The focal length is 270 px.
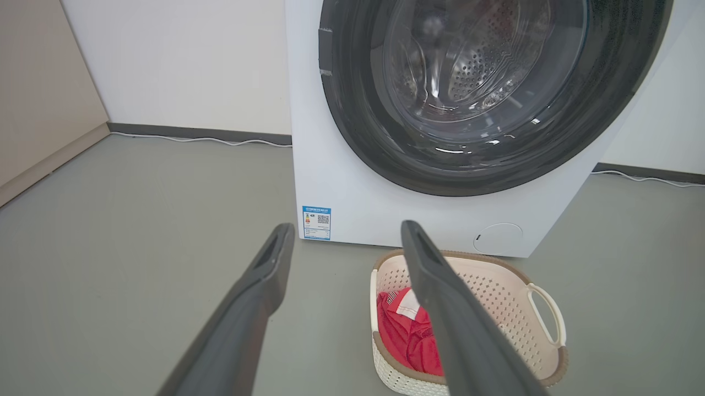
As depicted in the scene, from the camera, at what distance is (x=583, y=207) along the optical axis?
1062 mm

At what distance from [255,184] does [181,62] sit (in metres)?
0.715

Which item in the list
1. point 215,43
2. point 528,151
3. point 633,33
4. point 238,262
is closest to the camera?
point 633,33

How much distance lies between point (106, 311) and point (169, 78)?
44.23 inches

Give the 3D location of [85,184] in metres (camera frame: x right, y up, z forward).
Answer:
(-1.030, 0.099, 0.986)

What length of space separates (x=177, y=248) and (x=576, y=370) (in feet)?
3.413

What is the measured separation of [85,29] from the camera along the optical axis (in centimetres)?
113.6

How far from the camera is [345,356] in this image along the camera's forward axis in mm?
554

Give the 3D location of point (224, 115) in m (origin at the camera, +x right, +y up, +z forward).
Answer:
(-0.653, 0.482, 1.346)

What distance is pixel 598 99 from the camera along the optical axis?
0.443 meters

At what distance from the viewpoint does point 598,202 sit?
1.097 metres

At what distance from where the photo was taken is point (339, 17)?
414 mm

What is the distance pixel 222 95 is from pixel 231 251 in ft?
2.913

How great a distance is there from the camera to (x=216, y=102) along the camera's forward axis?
51.35 inches

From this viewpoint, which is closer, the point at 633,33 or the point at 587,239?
the point at 633,33

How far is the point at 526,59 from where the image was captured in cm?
46.0

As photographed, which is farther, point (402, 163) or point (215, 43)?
point (215, 43)

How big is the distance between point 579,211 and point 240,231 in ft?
4.141

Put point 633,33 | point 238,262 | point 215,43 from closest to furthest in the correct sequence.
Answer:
point 633,33 < point 238,262 < point 215,43

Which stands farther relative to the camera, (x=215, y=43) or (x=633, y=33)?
(x=215, y=43)

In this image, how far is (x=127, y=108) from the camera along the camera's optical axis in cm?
137.5

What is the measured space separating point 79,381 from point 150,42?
132.9 cm

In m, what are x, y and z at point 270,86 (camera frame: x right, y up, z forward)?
(-0.385, 0.576, 1.233)
